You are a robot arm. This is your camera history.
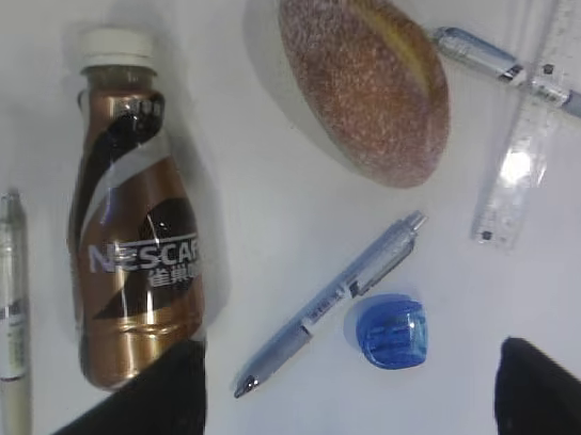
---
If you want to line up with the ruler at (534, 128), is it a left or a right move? With respect to the fingers, the ruler at (534, 128) is located on the right.
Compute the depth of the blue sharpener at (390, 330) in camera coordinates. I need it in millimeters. Measured from the camera, the blue sharpener at (390, 330) is 292 millimeters away.
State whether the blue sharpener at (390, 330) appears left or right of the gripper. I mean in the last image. Relative to the end effector, the blue sharpener at (390, 330) falls on the right.
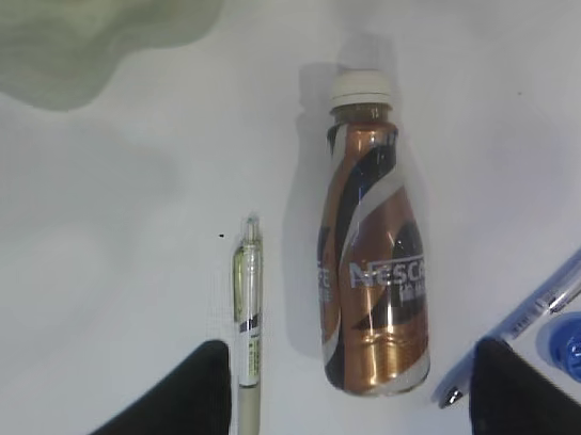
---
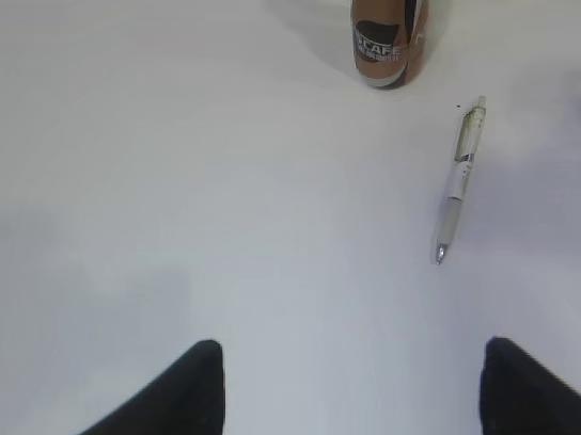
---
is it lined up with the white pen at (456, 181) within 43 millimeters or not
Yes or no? no
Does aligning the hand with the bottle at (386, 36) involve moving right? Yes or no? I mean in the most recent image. yes
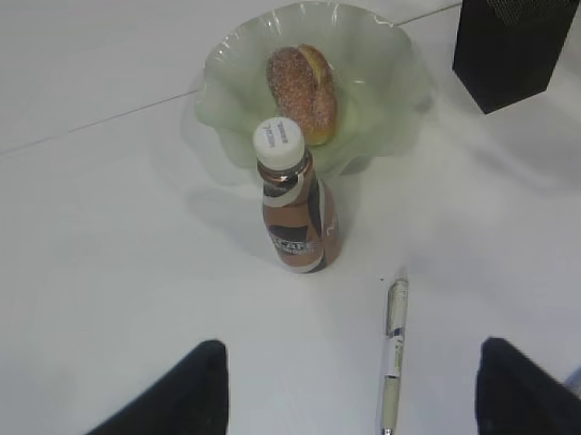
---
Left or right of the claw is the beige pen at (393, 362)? Horizontally, the beige pen at (393, 362) is offset from the gripper to the right.
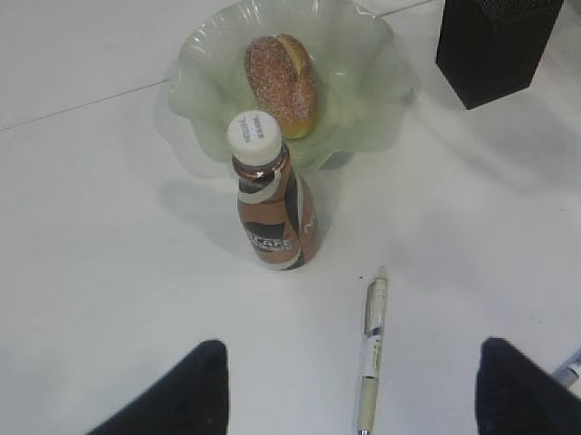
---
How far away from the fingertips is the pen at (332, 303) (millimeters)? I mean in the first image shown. From the end effector fingertips to the pen at (332, 303) it is 171 millimeters.
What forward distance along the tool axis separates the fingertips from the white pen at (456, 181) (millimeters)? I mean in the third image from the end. For the fingertips to be even with the white pen at (456, 181), the arm must advance 305 millimeters.
